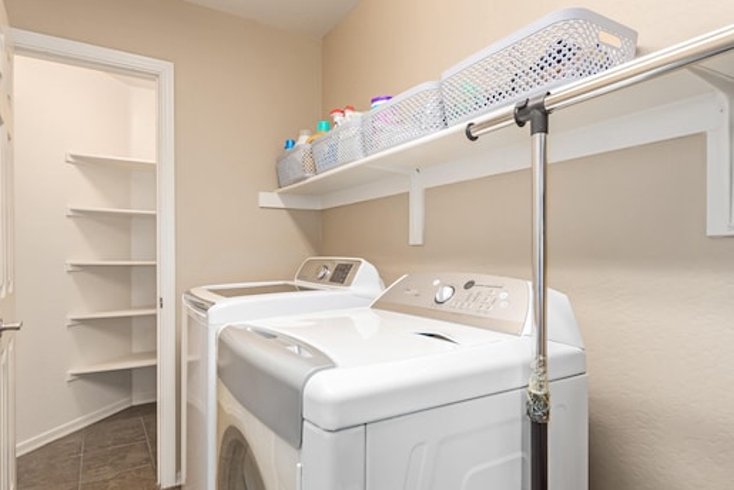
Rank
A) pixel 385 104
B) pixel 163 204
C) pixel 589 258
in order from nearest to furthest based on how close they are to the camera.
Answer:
pixel 589 258
pixel 385 104
pixel 163 204

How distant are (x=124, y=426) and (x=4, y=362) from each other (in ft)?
5.21

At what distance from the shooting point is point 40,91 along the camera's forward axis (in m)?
2.77

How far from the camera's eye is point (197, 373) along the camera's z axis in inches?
56.1

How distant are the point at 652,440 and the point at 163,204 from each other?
7.02 feet

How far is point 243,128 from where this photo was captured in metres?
2.41

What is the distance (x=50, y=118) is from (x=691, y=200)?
3.34 meters

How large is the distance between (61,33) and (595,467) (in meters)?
2.59

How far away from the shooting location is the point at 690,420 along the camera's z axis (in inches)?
36.8

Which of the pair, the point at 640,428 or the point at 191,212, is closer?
the point at 640,428

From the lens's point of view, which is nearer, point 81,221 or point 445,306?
point 445,306

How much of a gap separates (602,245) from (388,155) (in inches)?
27.5

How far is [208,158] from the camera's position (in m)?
2.32

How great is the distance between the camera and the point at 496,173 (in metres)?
1.41

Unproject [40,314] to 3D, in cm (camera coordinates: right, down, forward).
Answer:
(-200, 43, 279)

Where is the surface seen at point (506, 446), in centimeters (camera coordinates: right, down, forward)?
(27, 38, 83)

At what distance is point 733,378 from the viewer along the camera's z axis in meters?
0.87

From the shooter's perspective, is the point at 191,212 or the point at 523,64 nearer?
the point at 523,64

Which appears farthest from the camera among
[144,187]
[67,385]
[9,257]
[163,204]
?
[144,187]

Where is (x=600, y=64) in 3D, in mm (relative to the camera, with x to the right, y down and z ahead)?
(493, -380, 922)

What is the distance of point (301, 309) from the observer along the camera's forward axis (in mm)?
1482

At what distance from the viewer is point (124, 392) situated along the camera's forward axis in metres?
3.28

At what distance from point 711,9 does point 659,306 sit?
0.65 meters
